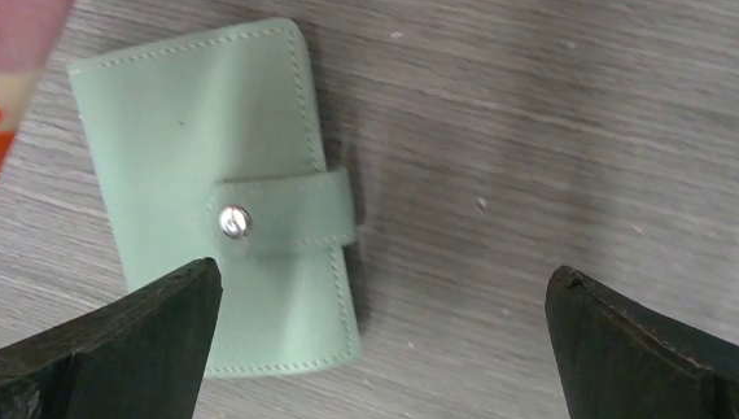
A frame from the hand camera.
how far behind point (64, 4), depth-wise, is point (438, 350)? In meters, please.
by 0.091 m
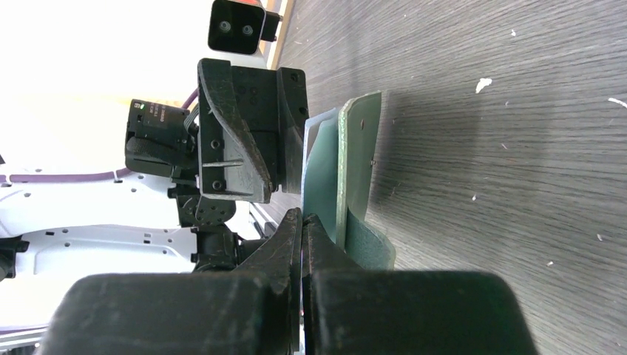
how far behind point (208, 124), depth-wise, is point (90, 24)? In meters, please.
by 0.394 m
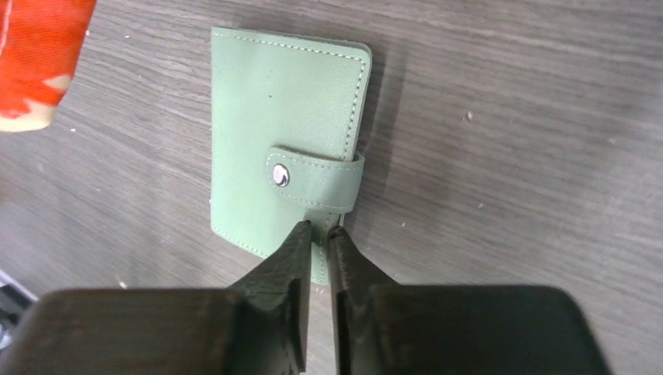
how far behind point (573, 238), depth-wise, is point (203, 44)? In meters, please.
by 0.047 m
